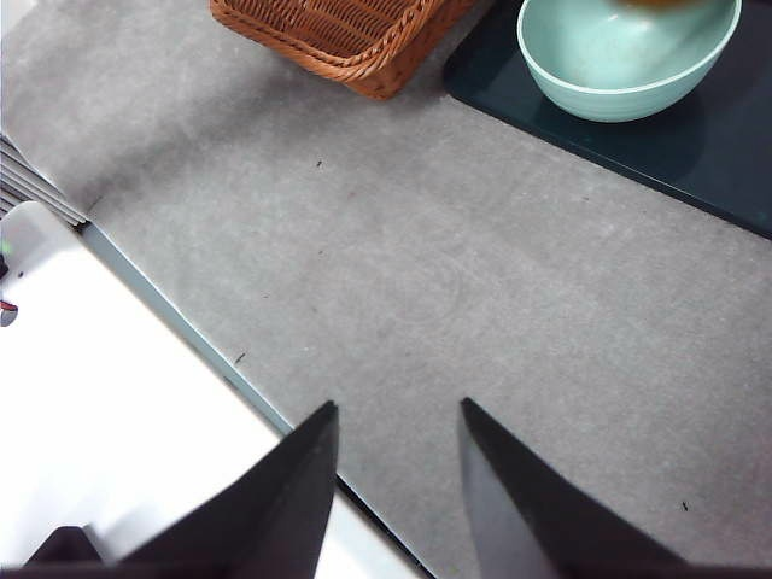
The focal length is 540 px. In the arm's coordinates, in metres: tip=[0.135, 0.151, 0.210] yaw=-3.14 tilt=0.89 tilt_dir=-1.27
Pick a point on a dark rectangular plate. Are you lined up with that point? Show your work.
Dark rectangular plate: at (703, 151)
Going straight down, the gripper lands at: (517, 503)
Gap right in the picture ≈ 0.128 m
Gap up in the picture ≈ 0.194 m
Picture right, in the arm's axes = (cos(yaw), sin(yaw)) = (cos(-3.14), sin(-3.14)) = (-1.000, -0.002)
Picture up, in the arm's axes = (-sin(yaw), cos(yaw)) = (0.002, -1.000)
Move = gap right * picture right + gap up * picture up = 0.128 * (-1.000, -0.002) + 0.194 * (0.002, -1.000) = (-0.128, -0.194) m
Goal = tip + move = (0.135, 0.151) + (-0.128, -0.194) = (0.007, -0.043) m
Length of the move = sqrt((-0.128)^2 + (-0.194)^2) = 0.232 m
Lined up (within 0.02 m)? 0.232 >= 0.02, so no
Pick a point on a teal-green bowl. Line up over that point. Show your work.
Teal-green bowl: at (612, 60)
Going straight down, the gripper lands at: (517, 503)
Gap right in the picture ≈ 0.089 m
Gap up in the picture ≈ 0.275 m
Picture right, in the arm's axes = (cos(yaw), sin(yaw)) = (cos(-3.14), sin(-3.14)) = (-1.000, -0.002)
Picture up, in the arm's axes = (-sin(yaw), cos(yaw)) = (0.002, -1.000)
Move = gap right * picture right + gap up * picture up = 0.089 * (-1.000, -0.002) + 0.275 * (0.002, -1.000) = (-0.088, -0.275) m
Goal = tip + move = (0.135, 0.151) + (-0.088, -0.275) = (0.047, -0.124) m
Length of the move = sqrt((-0.088)^2 + (-0.275)^2) = 0.289 m
Lined up before the move (within 0.02 m)? 0.289 >= 0.02, so no
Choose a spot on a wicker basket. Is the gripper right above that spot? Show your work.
Wicker basket: at (376, 51)
Going straight down, the gripper lands at: (517, 503)
Gap right in the picture ≈ -0.057 m
Gap up in the picture ≈ 0.269 m
Picture right, in the arm's axes = (cos(yaw), sin(yaw)) = (cos(-3.14), sin(-3.14)) = (-1.000, -0.002)
Picture up, in the arm's axes = (-sin(yaw), cos(yaw)) = (0.002, -1.000)
Move = gap right * picture right + gap up * picture up = -0.057 * (-1.000, -0.002) + 0.269 * (0.002, -1.000) = (0.058, -0.269) m
Goal = tip + move = (0.135, 0.151) + (0.058, -0.269) = (0.193, -0.118) m
Length of the move = sqrt(0.058^2 + (-0.269)^2) = 0.275 m
Lined up (within 0.02 m)? 0.275 >= 0.02, so no
